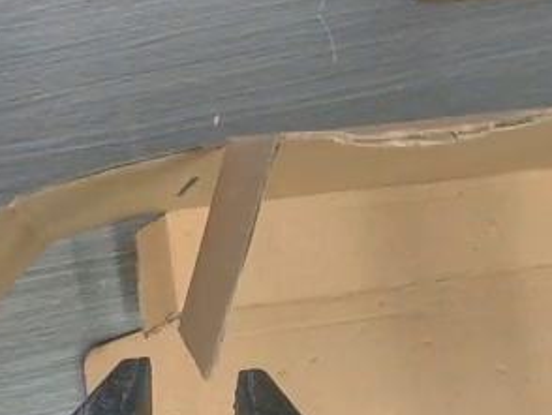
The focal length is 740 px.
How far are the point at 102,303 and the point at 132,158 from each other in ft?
0.270

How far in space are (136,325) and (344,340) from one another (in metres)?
0.121

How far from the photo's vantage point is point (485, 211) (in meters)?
0.456

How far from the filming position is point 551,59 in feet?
1.578

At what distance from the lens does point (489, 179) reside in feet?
1.491

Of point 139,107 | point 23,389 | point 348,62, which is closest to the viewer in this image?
point 23,389

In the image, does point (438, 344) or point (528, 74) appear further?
point (528, 74)

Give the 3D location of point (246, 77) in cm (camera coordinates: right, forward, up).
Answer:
(-1.8, 43.1, 7.3)

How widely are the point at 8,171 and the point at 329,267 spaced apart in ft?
0.615

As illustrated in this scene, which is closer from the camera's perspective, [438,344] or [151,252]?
[151,252]

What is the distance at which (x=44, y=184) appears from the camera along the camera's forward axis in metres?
0.395

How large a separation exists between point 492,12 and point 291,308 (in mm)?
220

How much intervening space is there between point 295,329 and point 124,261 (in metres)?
0.104

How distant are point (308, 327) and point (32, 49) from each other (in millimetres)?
219

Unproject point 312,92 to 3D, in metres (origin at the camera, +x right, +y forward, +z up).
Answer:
(0.020, 0.440, 0.065)

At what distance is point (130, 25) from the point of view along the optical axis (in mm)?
419

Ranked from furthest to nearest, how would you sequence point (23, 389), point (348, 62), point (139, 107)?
point (348, 62), point (139, 107), point (23, 389)

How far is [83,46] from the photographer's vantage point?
0.411 meters

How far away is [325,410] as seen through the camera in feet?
1.360

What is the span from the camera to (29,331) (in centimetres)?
38.2

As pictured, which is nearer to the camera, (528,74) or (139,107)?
(139,107)

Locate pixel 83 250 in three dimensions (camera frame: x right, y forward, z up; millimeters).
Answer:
(-106, 395, -24)

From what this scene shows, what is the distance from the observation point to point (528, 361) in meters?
0.450
